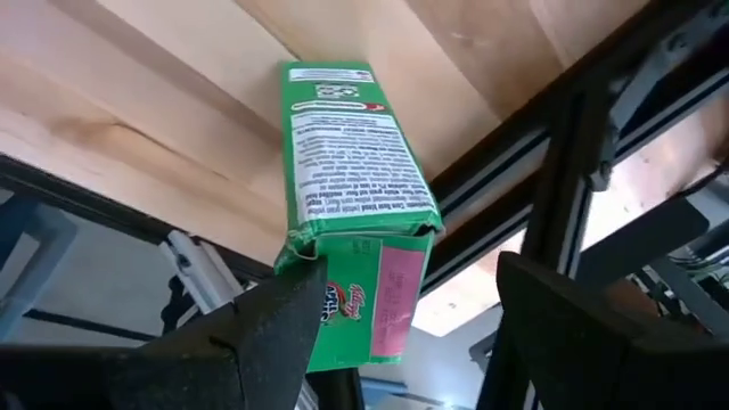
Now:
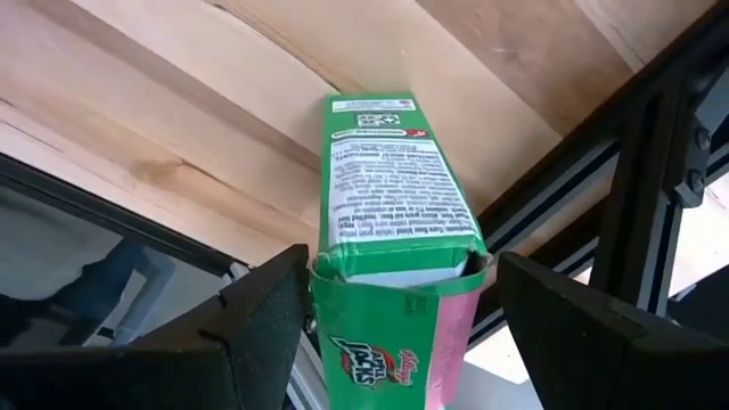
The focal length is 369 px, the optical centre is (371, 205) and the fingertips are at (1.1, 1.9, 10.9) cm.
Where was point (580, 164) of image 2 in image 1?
[514, 148]
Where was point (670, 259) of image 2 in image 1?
[581, 233]
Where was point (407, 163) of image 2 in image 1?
[367, 138]
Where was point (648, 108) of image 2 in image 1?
[574, 102]
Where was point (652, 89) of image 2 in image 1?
[578, 86]
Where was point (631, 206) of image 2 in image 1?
[557, 189]
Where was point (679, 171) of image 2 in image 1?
[595, 161]
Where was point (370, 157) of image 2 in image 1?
[332, 132]
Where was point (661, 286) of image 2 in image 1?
[574, 253]
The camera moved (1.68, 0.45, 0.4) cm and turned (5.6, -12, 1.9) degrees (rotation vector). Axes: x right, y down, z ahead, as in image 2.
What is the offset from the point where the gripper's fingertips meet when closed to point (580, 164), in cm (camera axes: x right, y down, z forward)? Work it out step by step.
In image 1: (514, 148)
Lens distortion: small
Corrected for the turn = (514, 148) rotated by (-5.6, 12, -1.9) degrees = (608, 174)
Disparity in x = 608 - 580 = 28 px
Pixels from centre = 608 - 371 = 237 px
Depth = (focal length * move right - pixels from centre * move ahead) / disparity = (369 * 1.68 - 237 * 0.4) / 28 = (619.92 - 94.8) / 28 = 525.12 / 28 = 18.8 cm
Right of the camera = (x - centre x) * depth / focal length = (580 - 371) * 18.8 / 369 = 10.6 cm
Down from the camera = (y - centre y) * depth / focal length = (164 - 205) * 18.8 / 369 = -2.1 cm
Offset = (right, down, depth) - fingertips = (10.6, -2.1, 18.8) - (1.1, 1.9, 10.9) = (9.5, -4.0, 7.9) cm
Between the fingers? no
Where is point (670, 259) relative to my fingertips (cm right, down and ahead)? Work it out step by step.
In image 1: (581, 233)
Lens distortion: small
Corrected for the turn = (581, 233) rotated by (-5.6, 12, -1.9) degrees = (705, 268)
Disparity in x = 705 - 670 = 35 px
Pixels from centre = 705 - 371 = 334 px
Depth = (focal length * move right - pixels from centre * move ahead) / disparity = (369 * 1.68 - 334 * 0.4) / 35 = (619.92 - 133.6) / 35 = 486.32 / 35 = 13.9 cm
Right of the camera ~ 11.4 cm
Down from the camera ~ 2.1 cm
Offset = (right, down, depth) - fingertips = (11.4, 2.1, 13.9) - (1.1, 1.9, 10.9) = (10.3, 0.2, 3.0) cm
Between the fingers? no
